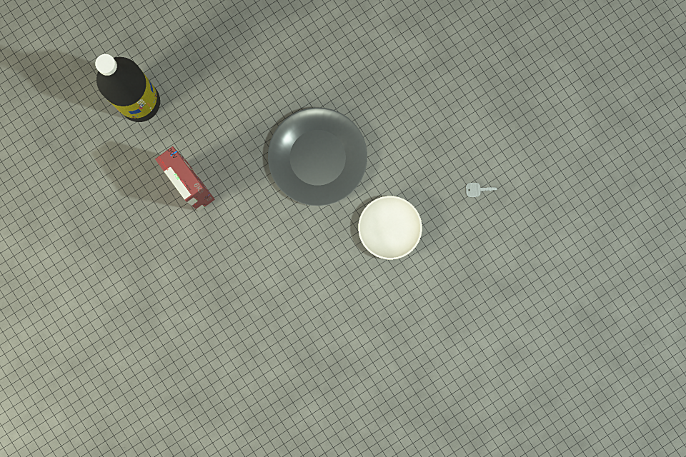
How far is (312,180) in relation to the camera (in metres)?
2.04

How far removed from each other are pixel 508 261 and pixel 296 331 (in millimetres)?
400

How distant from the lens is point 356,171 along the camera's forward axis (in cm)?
202.7

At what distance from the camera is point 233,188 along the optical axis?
2.04 metres

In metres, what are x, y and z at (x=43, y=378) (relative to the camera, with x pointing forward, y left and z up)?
(2.008, 0.532, -0.265)

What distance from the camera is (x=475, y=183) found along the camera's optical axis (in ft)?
6.68

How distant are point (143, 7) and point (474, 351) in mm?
863

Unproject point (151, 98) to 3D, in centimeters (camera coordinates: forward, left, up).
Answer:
(196.8, 33.2, 22.5)

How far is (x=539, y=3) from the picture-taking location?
206.8 cm

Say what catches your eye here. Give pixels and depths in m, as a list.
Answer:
- bottle [126, 88]: 1.837 m
- box [184, 178]: 1.859 m

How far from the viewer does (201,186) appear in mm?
1859

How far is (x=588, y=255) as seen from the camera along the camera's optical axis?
202.9 cm

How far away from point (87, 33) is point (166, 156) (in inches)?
13.94

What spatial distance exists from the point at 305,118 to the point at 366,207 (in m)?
0.20

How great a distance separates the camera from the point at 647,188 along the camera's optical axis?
2040 millimetres
